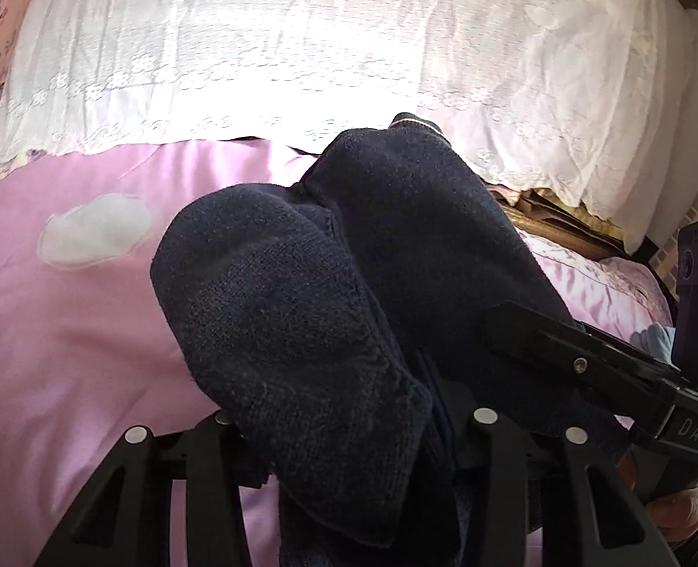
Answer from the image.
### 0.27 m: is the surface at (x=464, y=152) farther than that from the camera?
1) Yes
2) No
1

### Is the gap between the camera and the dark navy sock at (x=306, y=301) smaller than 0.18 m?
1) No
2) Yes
2

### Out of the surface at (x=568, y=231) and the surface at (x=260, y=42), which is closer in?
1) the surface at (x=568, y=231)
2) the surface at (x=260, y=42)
2

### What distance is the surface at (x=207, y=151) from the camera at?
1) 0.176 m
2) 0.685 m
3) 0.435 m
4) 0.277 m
3

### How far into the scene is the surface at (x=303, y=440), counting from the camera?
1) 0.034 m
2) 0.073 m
2

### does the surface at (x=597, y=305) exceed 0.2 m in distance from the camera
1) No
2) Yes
2

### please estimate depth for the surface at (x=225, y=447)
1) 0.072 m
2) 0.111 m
1

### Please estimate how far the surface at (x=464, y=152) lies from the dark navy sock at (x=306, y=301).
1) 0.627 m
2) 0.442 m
1

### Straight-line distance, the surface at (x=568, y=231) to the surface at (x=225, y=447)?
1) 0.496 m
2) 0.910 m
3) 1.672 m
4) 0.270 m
2

